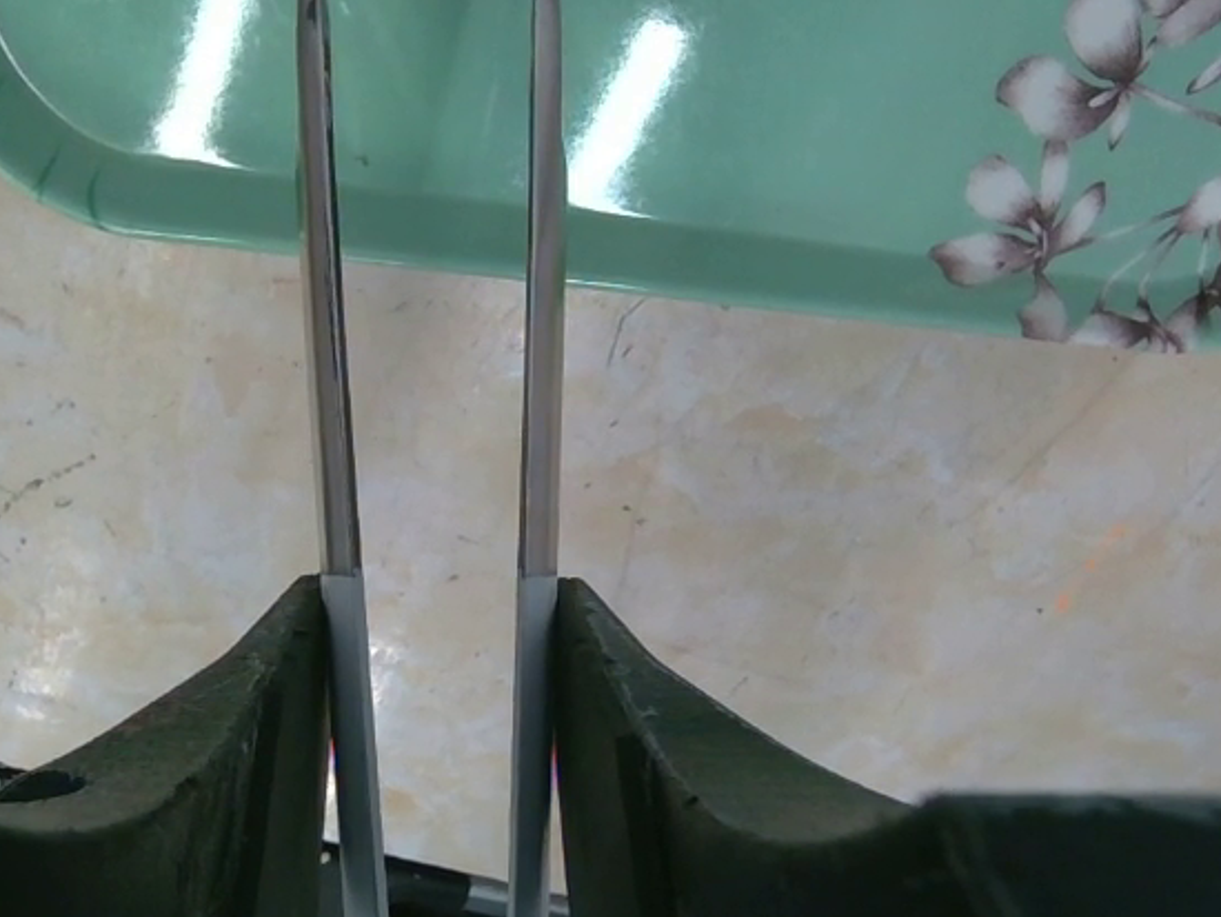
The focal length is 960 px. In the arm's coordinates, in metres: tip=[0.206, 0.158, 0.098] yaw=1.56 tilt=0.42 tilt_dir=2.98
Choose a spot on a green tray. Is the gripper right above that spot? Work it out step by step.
Green tray: pixel (842, 76)
Where the gripper would land: (428, 388)
Error right in the image ≈ 0.084 m
Error up in the image ≈ 0.070 m
Image right, in the arm's axes = (cos(yaw), sin(yaw)) = (cos(1.56), sin(1.56)) = (0.011, 1.000)
Image up, in the arm's axes = (-sin(yaw), cos(yaw)) = (-1.000, 0.011)
Move = error right × image right + error up × image up = 0.084 × (0.011, 1.000) + 0.070 × (-1.000, 0.011) = (-0.069, 0.085) m
Goal = tip + move = (0.206, 0.158) + (-0.069, 0.085) = (0.137, 0.243) m
Length of the move = √((-0.069)² + 0.085²) = 0.109 m
Lined up (within 0.02 m)? 0.109 ≥ 0.02, so no
